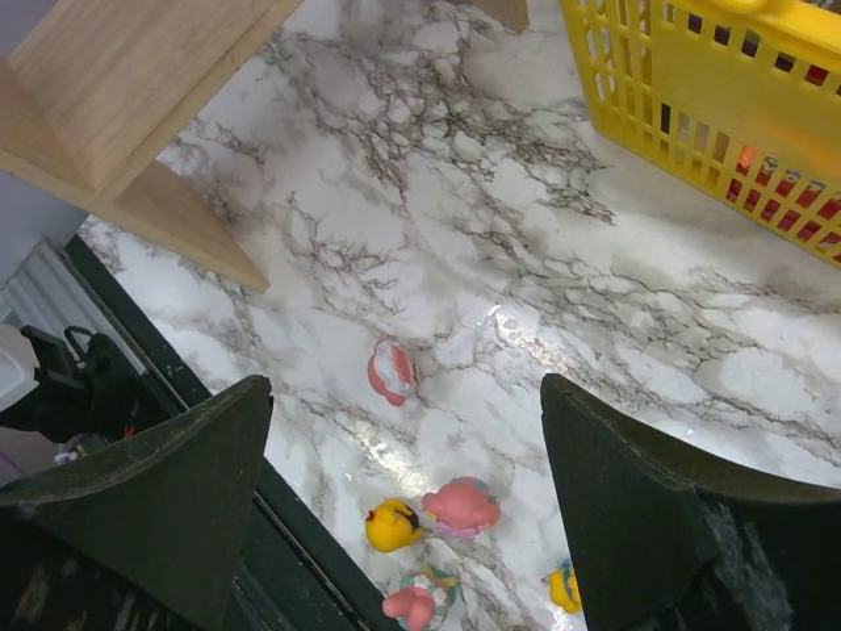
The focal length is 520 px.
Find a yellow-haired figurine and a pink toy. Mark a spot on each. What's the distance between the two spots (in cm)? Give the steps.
Yellow-haired figurine: at (392, 525), depth ≈ 40.0 cm
Pink toy: at (465, 509), depth ≈ 38.5 cm
Difference in the image plane ≈ 5.9 cm
Depth difference = 40.0 - 38.5 = 1.5 cm
Distance = √(difference in the image plane² + depth difference²) = √(5.9² + 1.5²) = 6.1 cm
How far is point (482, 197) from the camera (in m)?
0.502
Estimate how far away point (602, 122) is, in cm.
44.9
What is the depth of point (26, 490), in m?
0.071
